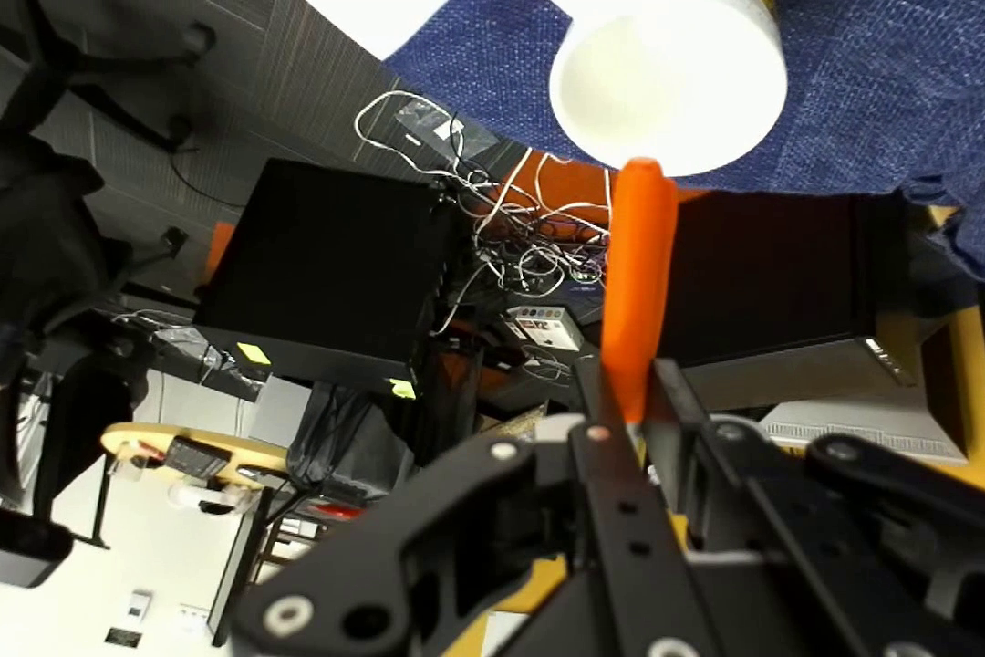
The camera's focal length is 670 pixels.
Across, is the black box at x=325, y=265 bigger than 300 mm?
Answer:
yes
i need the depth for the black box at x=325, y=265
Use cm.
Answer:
163.5
